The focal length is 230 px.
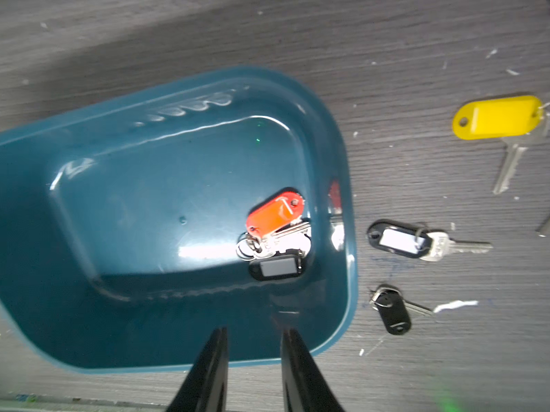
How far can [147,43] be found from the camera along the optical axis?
0.506 feet

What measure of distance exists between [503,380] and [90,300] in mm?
395

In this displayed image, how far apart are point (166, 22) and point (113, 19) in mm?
38

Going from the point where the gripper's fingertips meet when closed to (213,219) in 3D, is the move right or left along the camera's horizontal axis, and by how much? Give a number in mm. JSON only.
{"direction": "left", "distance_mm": 46}

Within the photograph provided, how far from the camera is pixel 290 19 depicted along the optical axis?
146 millimetres

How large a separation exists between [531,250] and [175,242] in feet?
0.93

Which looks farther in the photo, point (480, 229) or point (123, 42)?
point (480, 229)

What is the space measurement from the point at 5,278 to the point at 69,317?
0.181 ft

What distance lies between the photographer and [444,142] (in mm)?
165

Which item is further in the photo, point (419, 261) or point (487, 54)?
point (419, 261)

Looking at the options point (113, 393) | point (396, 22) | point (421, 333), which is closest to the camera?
point (396, 22)

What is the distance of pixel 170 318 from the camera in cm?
19.9

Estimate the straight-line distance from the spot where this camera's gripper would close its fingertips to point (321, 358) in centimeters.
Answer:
17.9

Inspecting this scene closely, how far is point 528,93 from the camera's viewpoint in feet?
0.50

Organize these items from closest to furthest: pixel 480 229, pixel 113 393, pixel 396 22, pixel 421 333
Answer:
pixel 396 22 < pixel 480 229 < pixel 421 333 < pixel 113 393

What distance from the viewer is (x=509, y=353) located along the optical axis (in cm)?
22.1

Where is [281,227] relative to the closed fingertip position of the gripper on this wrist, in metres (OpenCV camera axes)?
(0.010, -0.035, 0.092)

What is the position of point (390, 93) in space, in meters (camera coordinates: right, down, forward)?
(0.076, -0.069, 0.157)

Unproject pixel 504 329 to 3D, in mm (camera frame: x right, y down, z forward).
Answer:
(199, 100, 213)

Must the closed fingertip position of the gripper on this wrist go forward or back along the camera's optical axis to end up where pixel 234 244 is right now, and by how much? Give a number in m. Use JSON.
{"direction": "forward", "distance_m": 0.100}

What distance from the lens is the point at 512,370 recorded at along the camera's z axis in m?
0.23

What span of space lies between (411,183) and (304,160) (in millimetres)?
80

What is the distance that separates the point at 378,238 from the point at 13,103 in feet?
1.01

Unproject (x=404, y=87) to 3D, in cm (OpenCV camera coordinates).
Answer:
(8.3, -7.2, 15.6)

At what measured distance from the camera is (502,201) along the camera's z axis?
0.18 metres

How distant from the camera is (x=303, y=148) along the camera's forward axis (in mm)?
167
